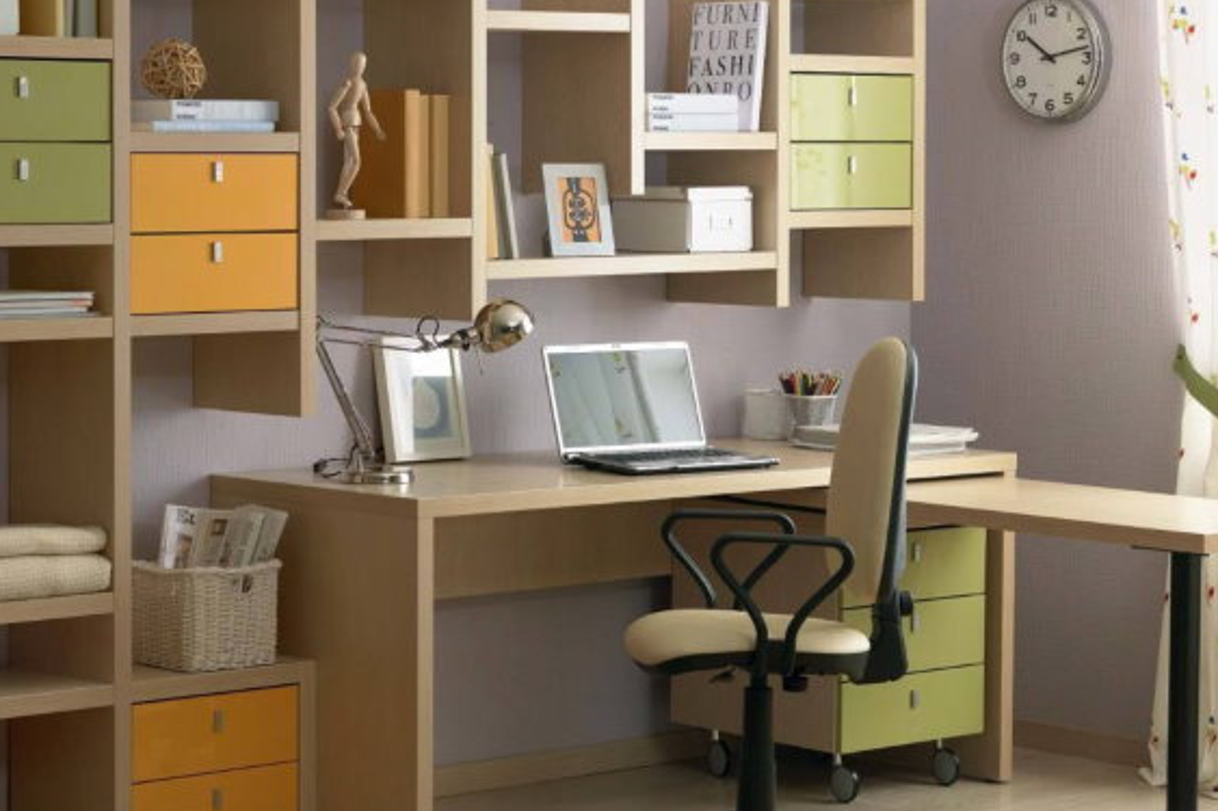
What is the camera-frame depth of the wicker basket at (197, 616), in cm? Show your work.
Edges: (131, 616), (279, 616)
Real size parallel to the image plane ≈ 26.1 cm
Apparent size = 279 − 131 = 148 px
Focal length ≈ 2710 px
Distance = focal length × real size / apparent size = 2710 × 26.1 / 148 = 477.9 cm
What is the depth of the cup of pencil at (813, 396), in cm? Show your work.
Edges: (777, 384), (841, 384)
Real size parallel to the image plane ≈ 14.0 cm
Apparent size = 841 − 777 = 64 px
Distance = focal length × real size / apparent size = 2710 × 14.0 / 64 = 592.8 cm
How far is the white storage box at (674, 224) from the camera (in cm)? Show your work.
Edges: (612, 221), (753, 219)
Real size parallel to the image plane ≈ 28.9 cm
Apparent size = √((753 − 612)² + (221 − 219)²) = 141 px
Distance = focal length × real size / apparent size = 2710 × 28.9 / 141 = 555.5 cm
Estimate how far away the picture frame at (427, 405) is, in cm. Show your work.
Edges: (420, 351), (420, 463)
Real size parallel to the image plane ≈ 22.1 cm
Apparent size = 463 − 351 = 112 px
Distance = focal length × real size / apparent size = 2710 × 22.1 / 112 = 534.7 cm
